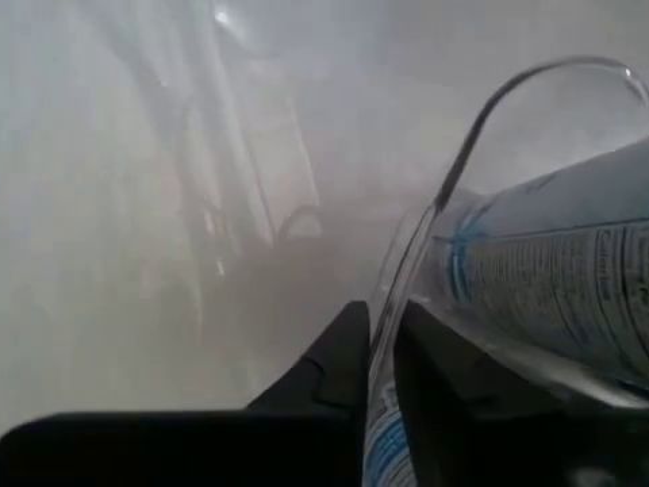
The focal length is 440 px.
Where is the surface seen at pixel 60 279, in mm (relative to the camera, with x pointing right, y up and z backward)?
(-116, -16, -196)

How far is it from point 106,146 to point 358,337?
167 mm

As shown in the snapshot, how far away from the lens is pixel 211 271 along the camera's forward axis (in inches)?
7.83

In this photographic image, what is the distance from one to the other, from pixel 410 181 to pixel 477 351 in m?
0.139

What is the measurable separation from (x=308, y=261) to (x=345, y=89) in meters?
0.082

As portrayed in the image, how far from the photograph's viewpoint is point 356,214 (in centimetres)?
20.3

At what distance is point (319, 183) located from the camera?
0.667 ft

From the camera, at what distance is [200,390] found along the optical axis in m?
0.196

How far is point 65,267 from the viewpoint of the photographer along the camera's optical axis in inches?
7.71

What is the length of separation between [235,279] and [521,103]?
16.0 centimetres

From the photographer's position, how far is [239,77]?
0.667ft

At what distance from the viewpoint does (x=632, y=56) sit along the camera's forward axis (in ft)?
0.700

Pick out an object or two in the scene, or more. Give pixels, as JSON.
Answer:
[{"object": "can", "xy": [578, 271]}]

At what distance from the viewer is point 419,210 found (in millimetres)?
205

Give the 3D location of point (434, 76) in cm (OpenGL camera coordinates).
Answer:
(5.3, 8.0, -20.8)
